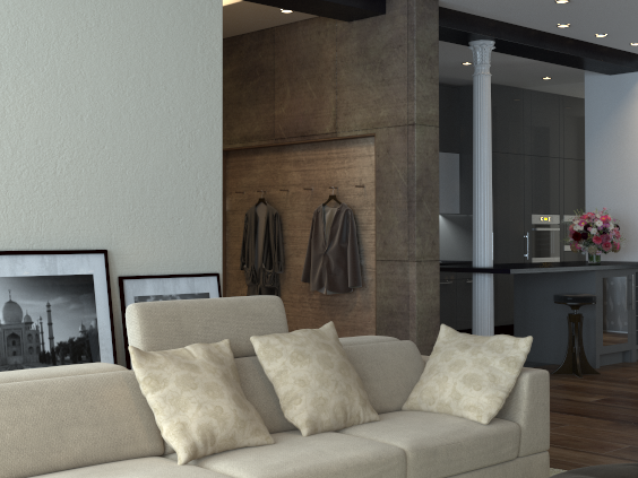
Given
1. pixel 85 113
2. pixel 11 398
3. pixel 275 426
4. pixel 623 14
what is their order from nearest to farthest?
pixel 11 398 → pixel 275 426 → pixel 85 113 → pixel 623 14

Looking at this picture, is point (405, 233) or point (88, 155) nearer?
point (88, 155)

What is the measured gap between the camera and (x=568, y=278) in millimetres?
9334

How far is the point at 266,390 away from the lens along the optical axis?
4252 mm

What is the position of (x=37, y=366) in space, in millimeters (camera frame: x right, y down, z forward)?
(-1446, 656, 5180)

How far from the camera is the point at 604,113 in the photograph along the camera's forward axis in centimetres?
1055

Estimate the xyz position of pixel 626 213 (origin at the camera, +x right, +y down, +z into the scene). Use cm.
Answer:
(318, -27, 1039)

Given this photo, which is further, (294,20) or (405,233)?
(294,20)

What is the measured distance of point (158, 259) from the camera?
583cm

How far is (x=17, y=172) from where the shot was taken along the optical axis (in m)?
5.23

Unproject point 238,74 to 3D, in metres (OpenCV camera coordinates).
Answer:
(-0.72, -1.47, 8.87)

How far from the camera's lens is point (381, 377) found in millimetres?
4723

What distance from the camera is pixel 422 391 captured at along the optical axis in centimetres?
470

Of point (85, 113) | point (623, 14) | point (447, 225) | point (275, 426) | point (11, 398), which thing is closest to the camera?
point (11, 398)

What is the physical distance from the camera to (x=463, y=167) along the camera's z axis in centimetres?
1193

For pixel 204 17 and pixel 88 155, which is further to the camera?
pixel 204 17

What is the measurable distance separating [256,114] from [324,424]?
193 inches

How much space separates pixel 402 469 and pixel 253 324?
906mm

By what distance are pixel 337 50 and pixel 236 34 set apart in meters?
1.29

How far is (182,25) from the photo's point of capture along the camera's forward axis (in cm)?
594

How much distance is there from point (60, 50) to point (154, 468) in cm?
271

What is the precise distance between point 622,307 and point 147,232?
536 cm

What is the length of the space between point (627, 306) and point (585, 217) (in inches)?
36.8
